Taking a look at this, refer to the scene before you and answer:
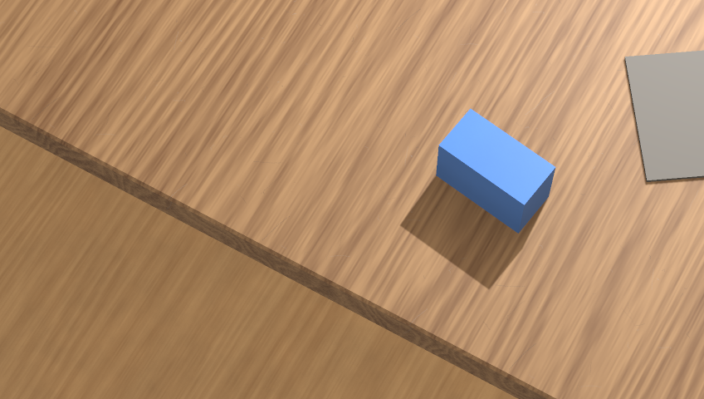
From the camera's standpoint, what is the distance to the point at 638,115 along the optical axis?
1.100 meters

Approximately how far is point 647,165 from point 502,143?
10.4cm

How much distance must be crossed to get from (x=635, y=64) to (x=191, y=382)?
2.331ft

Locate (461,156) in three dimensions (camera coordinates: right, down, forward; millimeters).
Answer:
(67, -26, 1043)

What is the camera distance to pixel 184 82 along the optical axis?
1.115 m

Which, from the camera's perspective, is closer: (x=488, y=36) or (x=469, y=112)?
(x=469, y=112)

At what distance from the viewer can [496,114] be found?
3.621ft

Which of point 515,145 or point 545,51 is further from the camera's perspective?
point 545,51

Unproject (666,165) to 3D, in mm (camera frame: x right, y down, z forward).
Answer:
(200, -22, 1085)

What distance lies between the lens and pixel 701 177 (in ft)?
3.555

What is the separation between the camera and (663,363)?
1.032 metres

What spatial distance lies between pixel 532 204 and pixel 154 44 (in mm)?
275

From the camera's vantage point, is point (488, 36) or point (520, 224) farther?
point (488, 36)

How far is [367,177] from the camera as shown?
1.085 metres

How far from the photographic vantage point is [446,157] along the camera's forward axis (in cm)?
105.3

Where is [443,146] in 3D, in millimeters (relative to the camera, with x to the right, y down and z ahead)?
(56, -32, 1046)

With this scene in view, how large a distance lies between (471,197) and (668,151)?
0.430 feet

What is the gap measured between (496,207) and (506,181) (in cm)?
2.9

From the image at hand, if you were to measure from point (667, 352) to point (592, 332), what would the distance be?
0.047 meters

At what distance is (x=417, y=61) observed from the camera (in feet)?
3.677

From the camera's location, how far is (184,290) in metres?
1.717
